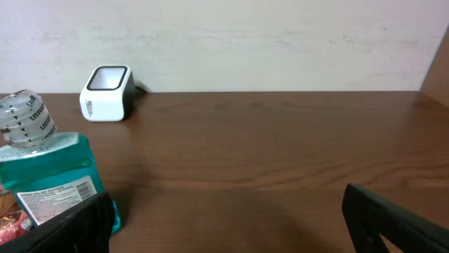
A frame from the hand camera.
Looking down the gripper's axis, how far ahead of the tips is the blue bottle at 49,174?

0.088 meters

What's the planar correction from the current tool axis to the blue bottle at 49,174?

0.152 meters to the left; 0.050 meters down

